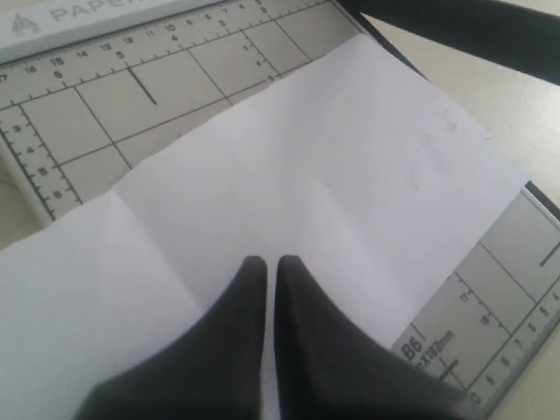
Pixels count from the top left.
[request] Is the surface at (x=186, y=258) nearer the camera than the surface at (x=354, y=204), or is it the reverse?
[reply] The surface at (x=186, y=258)
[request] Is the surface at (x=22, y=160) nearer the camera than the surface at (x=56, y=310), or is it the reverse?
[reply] The surface at (x=56, y=310)
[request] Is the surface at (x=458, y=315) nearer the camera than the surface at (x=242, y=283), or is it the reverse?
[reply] The surface at (x=242, y=283)
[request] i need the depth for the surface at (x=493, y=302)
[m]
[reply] 0.162 m
